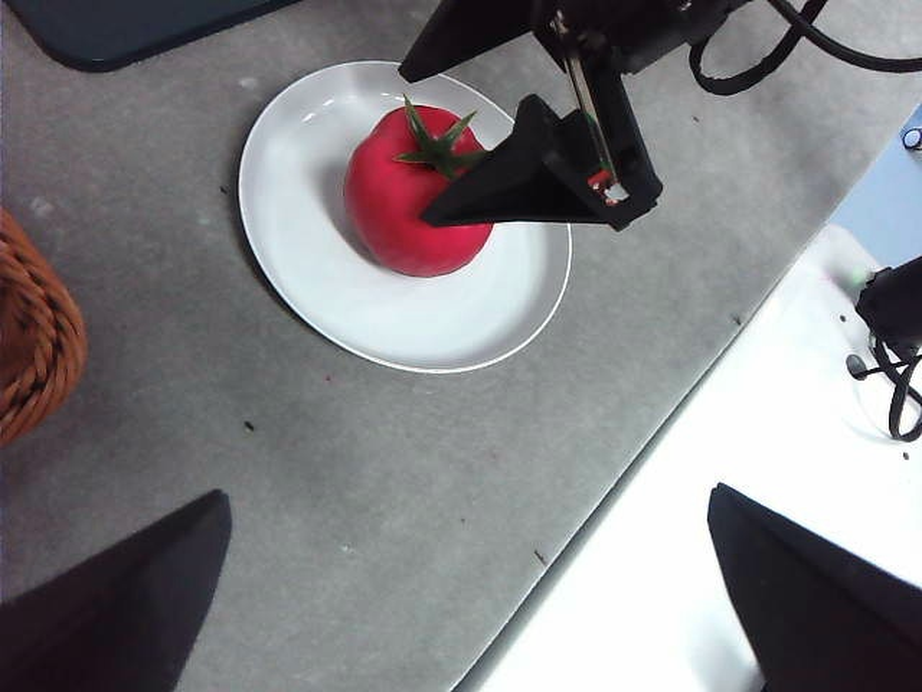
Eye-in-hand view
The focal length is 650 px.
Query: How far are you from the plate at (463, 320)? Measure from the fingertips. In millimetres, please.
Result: Around 243 millimetres to the plate at (463, 320).
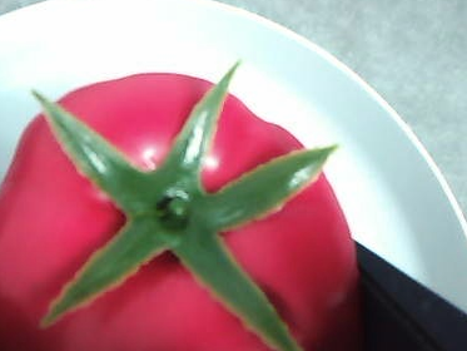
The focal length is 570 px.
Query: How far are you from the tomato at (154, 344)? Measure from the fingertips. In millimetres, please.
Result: Around 33 millimetres to the tomato at (154, 344).
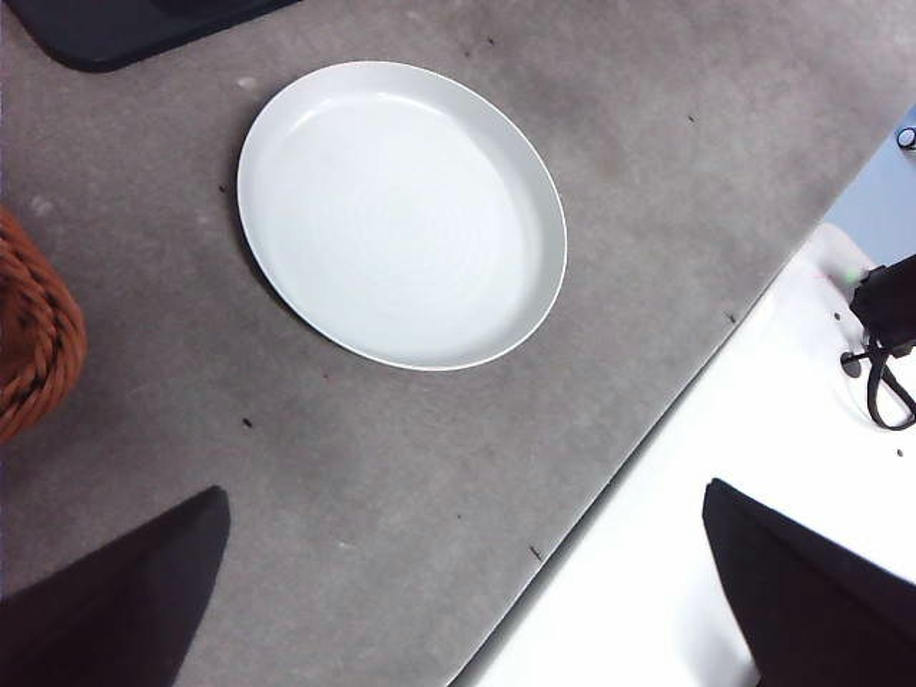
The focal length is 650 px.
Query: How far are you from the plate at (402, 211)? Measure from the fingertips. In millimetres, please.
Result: Around 271 millimetres to the plate at (402, 211).
